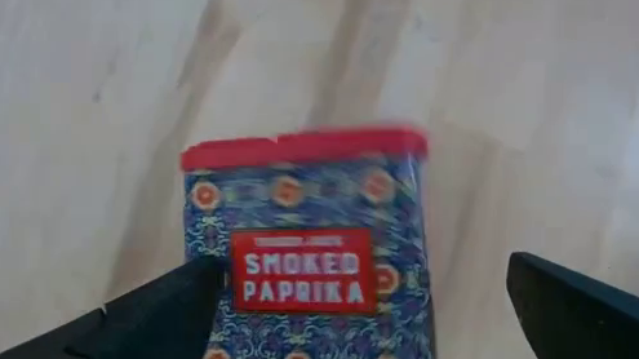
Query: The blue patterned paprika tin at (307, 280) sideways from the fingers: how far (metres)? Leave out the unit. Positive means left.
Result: +0.014
